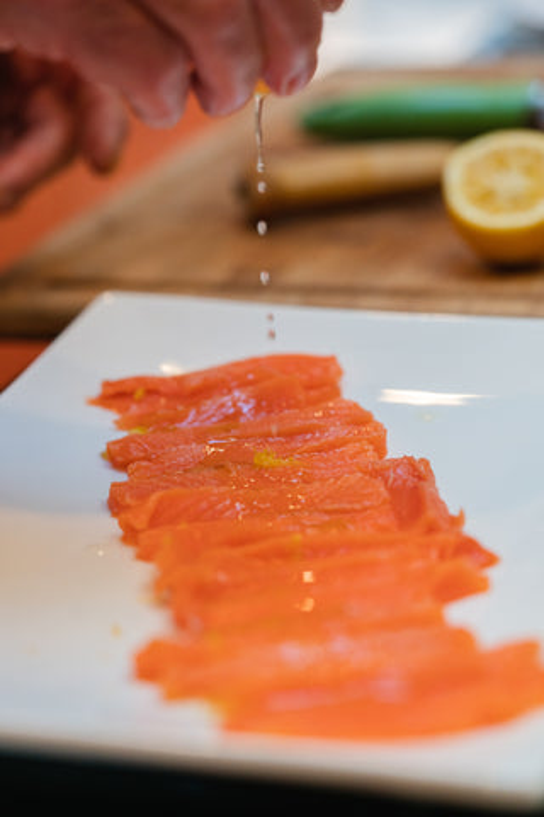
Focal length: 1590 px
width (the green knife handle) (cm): 2.6
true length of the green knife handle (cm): 12.0
